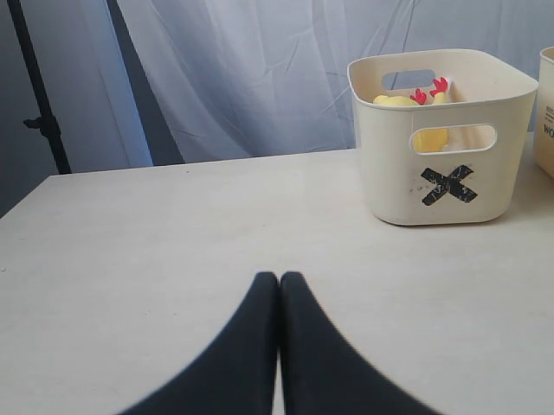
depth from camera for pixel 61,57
About 927mm
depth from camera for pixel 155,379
About 336mm
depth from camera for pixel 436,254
About 432mm
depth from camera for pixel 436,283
About 395mm
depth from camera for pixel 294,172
About 635mm
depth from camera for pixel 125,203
About 609mm
